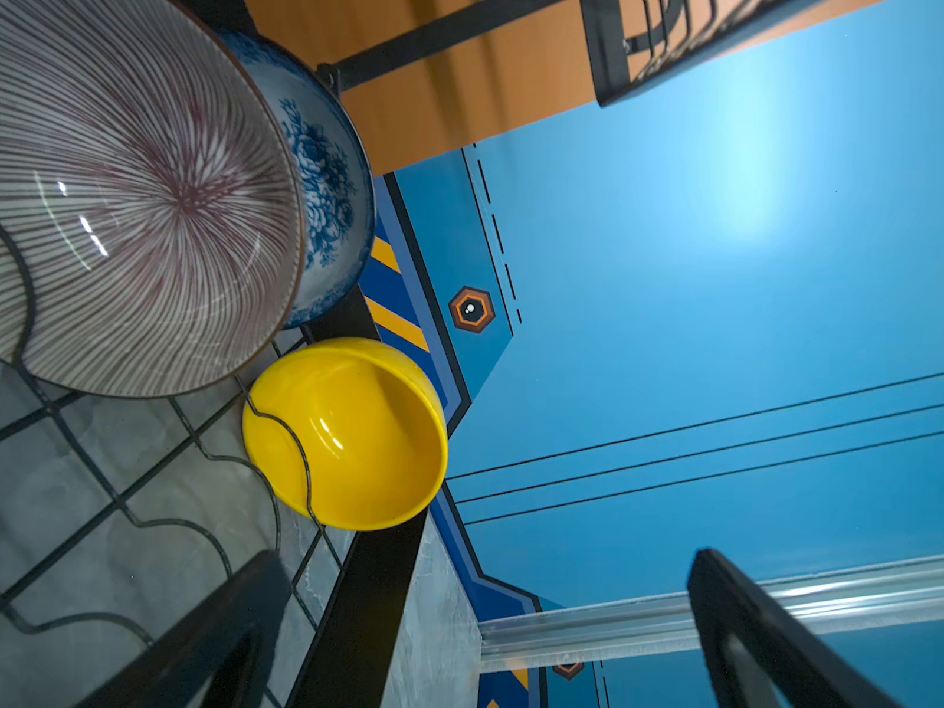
Q: Up or down, in the image from the gripper's camera, to point the fingers at the pinkish striped bowl seen at column 113, row 202?
A: Up
Q: What's the along-axis gap between the gripper tips and the yellow bowl seen at column 346, row 435? No need to be exact. Write numbers in words.
A: One hundred thirty-eight millimetres
Q: What direction, left or right, puts the gripper in line with the pinkish striped bowl seen at column 113, row 202?
A: Left
Q: I need to point straight at the blue-white floral bowl seen at column 324, row 202. How much left/right, how much up/down? No need to be exact. Write numbers in words.
A: Left ninety millimetres / up fifty-four millimetres
Q: What's the along-axis gap between the gripper tips and the pinkish striped bowl seen at column 113, row 202? No need to be exact. Write numbers in words.
A: Ninety-five millimetres
Q: How far do I need to slide sideways to line up with the yellow bowl seen at column 346, row 435? No need to be exact. Write numbers in words.
A: Left ninety-one millimetres
Q: What's the forward offset of the blue-white floral bowl seen at column 324, row 202 from the fingertips along the tool axis? No need to be exact. Write numbers in words.
A: One hundred sixty-five millimetres
